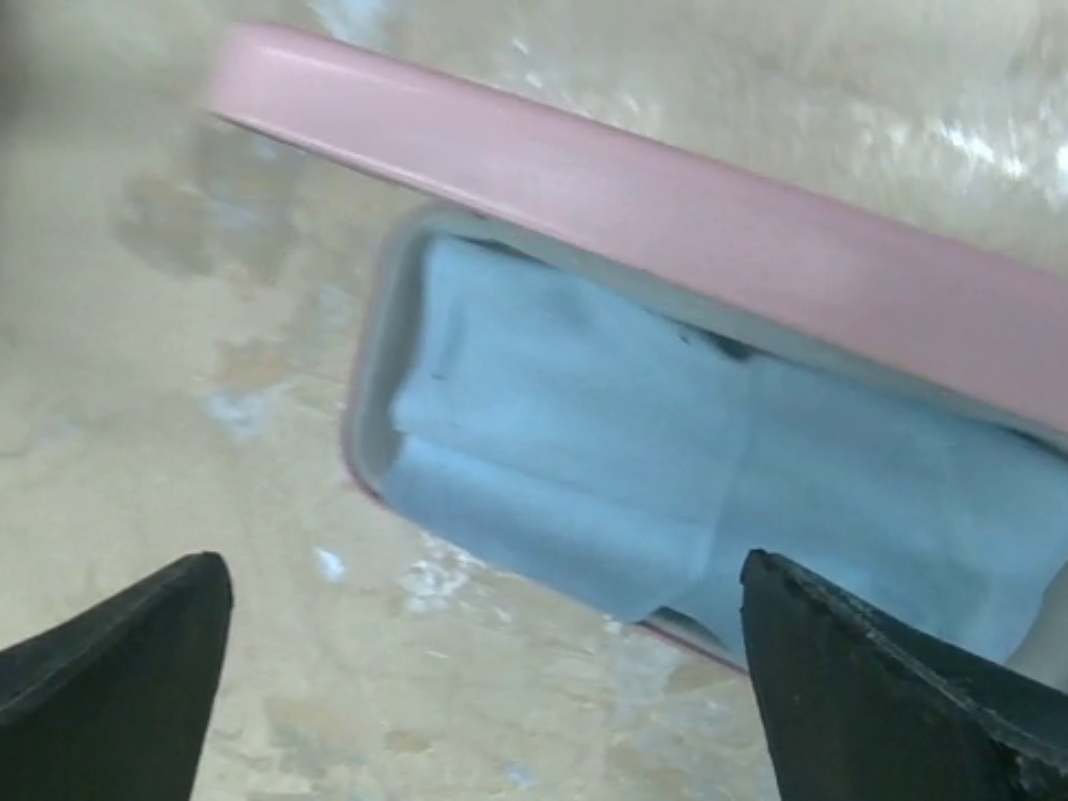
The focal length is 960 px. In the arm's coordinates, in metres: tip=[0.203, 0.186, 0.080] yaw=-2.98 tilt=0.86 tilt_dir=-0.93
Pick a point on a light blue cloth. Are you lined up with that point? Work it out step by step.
Light blue cloth: at (616, 455)
Spot straight below the gripper: (613, 563)
Offset right in the picture ≈ 0.001 m
Offset up in the picture ≈ 0.023 m
Picture right, in the arm's axes = (cos(yaw), sin(yaw)) = (cos(-2.98), sin(-2.98)) = (-0.987, -0.161)
Picture up, in the arm's axes = (-sin(yaw), cos(yaw)) = (0.161, -0.987)
Move = offset right * picture right + offset up * picture up = 0.001 * (-0.987, -0.161) + 0.023 * (0.161, -0.987) = (0.003, -0.023) m
New position = tip + move = (0.203, 0.186) + (0.003, -0.023) = (0.206, 0.163) m
Length of the move = sqrt(0.003^2 + (-0.023)^2) = 0.023 m
Lined up (within 0.02 m)? 0.023 >= 0.02, so no
